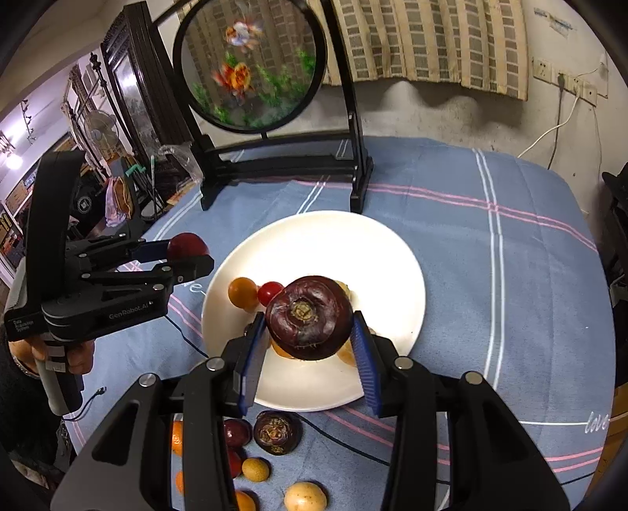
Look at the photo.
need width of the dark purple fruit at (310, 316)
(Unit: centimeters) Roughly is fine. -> About 4 cm
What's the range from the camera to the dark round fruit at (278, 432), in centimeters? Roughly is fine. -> About 17 cm
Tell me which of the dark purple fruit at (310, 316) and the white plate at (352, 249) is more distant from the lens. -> The white plate
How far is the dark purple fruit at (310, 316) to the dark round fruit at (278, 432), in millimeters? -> About 149 mm
